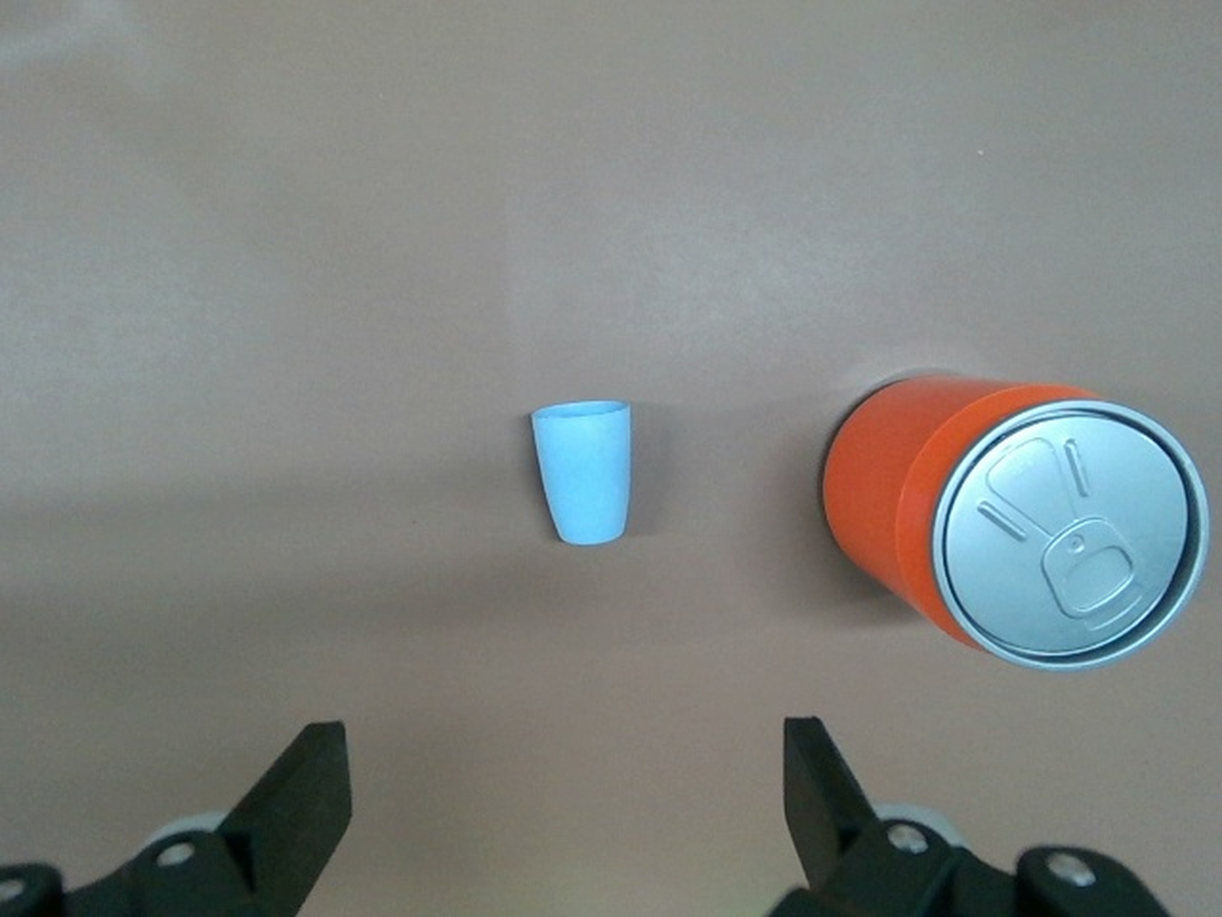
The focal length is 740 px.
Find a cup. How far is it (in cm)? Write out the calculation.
Pixel: (583, 438)
Endpoints: (541, 472), (629, 472)
Apparent size = 629 − 541 = 88 px
Physical size ≈ 7.0 cm
Distance = focal length × physical size / apparent size = 740 × 7.0 / 88 = 58.9 cm
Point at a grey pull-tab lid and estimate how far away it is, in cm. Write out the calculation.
Pixel: (1072, 530)
Endpoints: (1071, 402), (1071, 667)
Apparent size = 667 − 402 = 265 px
Physical size ≈ 16.6 cm
Distance = focal length × physical size / apparent size = 740 × 16.6 / 265 = 46.4 cm
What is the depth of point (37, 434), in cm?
63.2
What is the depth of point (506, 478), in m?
0.642
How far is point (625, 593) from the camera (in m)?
0.658
